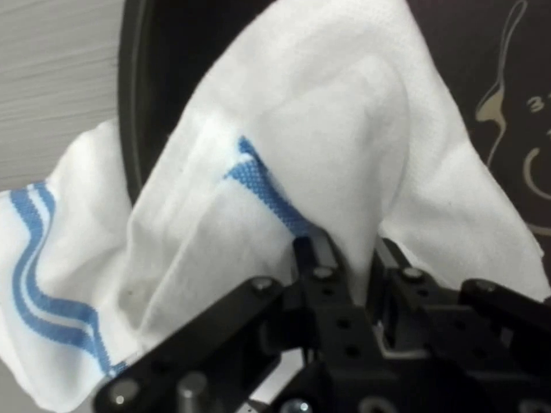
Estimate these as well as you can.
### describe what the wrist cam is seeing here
A black gripper is at a bunched white cloth with blue stripes, which lies partly over a dark, round-edged pan-like object with light markings on it.

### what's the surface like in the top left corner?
It's a light grey surface with faint streaks, like wood grain or brushed metal.

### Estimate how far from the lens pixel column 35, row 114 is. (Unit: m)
0.241

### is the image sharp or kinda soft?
It's a bit soft, with little fine detail in the fabric.

